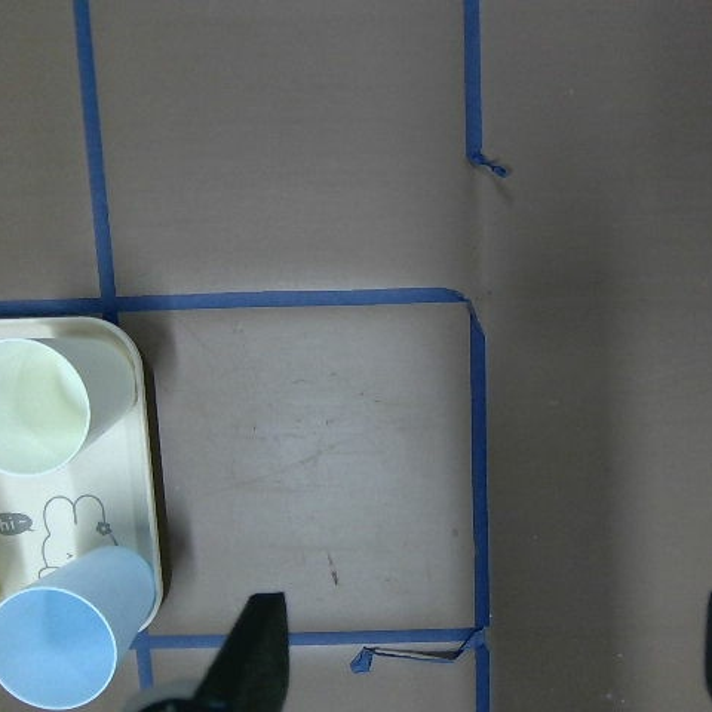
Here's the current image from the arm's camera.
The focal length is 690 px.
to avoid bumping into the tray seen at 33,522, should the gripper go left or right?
Right.

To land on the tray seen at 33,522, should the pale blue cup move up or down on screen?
Up.

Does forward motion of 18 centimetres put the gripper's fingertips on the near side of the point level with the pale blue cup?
Yes.

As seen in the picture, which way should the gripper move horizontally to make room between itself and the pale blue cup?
Right.

